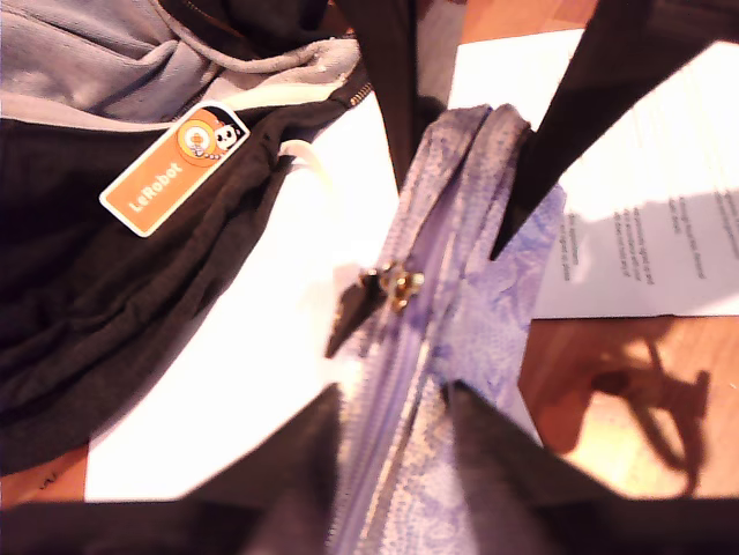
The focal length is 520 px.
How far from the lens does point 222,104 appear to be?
1.132 feet

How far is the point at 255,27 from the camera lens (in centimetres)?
35.2

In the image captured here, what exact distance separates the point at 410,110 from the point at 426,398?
0.074m

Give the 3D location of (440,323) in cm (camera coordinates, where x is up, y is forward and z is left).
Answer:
(-0.9, 12.5, -1.5)

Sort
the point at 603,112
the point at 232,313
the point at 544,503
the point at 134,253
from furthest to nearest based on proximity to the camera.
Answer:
the point at 134,253
the point at 232,313
the point at 603,112
the point at 544,503

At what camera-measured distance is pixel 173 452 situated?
0.251 meters

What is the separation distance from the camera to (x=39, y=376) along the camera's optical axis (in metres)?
0.256

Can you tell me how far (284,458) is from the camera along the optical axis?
0.093 meters

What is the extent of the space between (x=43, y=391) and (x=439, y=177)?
0.747 ft

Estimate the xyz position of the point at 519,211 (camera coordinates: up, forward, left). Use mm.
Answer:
(20, 143, -39)

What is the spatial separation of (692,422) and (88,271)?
326mm

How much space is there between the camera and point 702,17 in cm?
9.3

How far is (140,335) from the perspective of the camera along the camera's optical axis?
27.4 cm

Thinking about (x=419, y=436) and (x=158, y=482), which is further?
(x=158, y=482)

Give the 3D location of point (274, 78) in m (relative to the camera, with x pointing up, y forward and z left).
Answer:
(0.141, 0.360, 0.071)

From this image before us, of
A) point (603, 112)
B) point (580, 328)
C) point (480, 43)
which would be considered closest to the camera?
point (603, 112)

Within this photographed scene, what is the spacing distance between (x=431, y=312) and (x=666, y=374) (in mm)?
147

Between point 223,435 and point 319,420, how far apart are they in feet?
0.524

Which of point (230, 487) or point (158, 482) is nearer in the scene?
point (230, 487)

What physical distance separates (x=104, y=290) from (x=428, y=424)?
0.775 feet

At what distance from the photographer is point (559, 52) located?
33.5cm

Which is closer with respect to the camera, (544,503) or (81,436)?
(544,503)

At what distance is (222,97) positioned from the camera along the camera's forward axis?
0.362 meters
